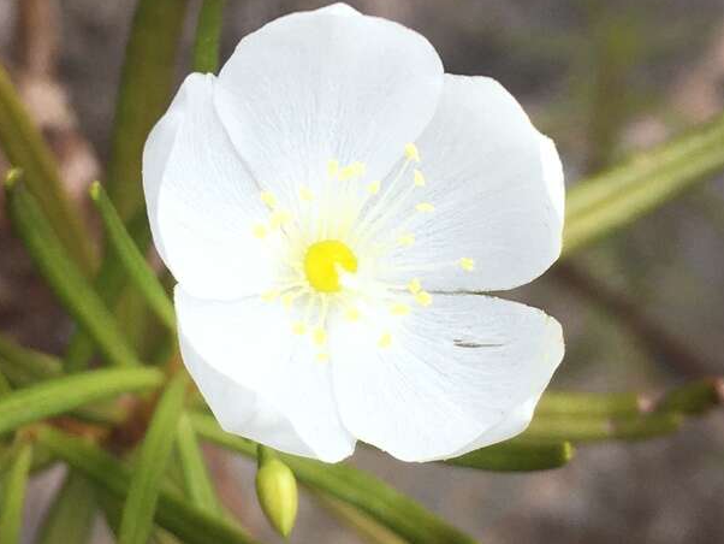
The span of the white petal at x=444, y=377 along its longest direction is 1.7 cm.
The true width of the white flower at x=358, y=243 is 3.5 cm.
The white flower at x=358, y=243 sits 17.9 cm from the camera.
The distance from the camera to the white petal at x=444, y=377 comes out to 17.7 cm.
